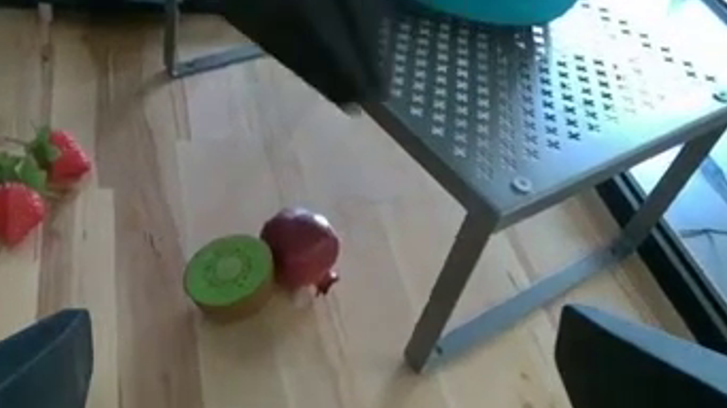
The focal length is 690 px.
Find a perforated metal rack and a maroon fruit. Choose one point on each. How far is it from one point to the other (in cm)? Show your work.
Perforated metal rack: at (536, 86), depth: about 36.5 cm
Maroon fruit: at (302, 245), depth: about 39.6 cm
Difference across the image: about 15.0 cm
Depth difference = 39.6 - 36.5 = 3.1 cm
Total distance = sqrt(difference across the image^2 + depth difference^2) = sqrt(15.0^2 + 3.1^2) = 15.3 cm
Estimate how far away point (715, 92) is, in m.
0.384
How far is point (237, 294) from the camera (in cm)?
37.0
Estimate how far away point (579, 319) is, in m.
0.101
